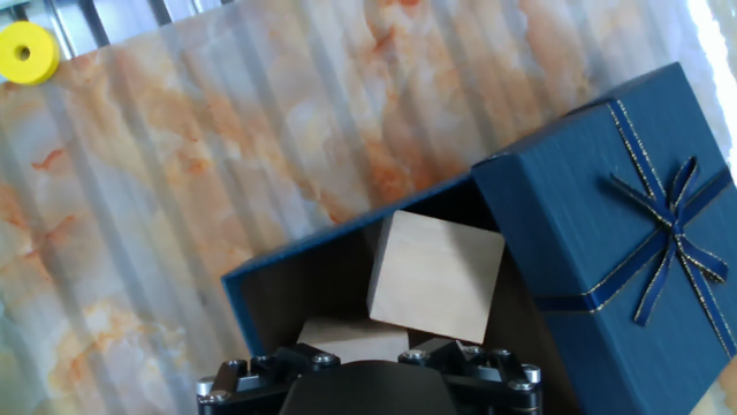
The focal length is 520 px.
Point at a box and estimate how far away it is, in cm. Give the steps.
Pixel: (574, 220)
Edge pixels: (574, 115), (704, 392)
Size in pixels = √((704 - 574)² + (392 - 115)²) = 306 px
True size ≈ 15.1 cm
Depth = focal length × true size / size in pixels = 520 × 15.1 / 306 = 25.7 cm
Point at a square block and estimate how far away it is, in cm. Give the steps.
Pixel: (439, 255)
Edge pixels: (422, 330), (446, 221)
Size in pixels = √((446 - 422)² + (330 - 221)²) = 112 px
True size ≈ 5.8 cm
Depth = focal length × true size / size in pixels = 520 × 5.8 / 112 = 26.9 cm
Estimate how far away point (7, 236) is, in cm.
31.9
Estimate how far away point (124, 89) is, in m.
0.32
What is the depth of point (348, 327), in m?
0.29
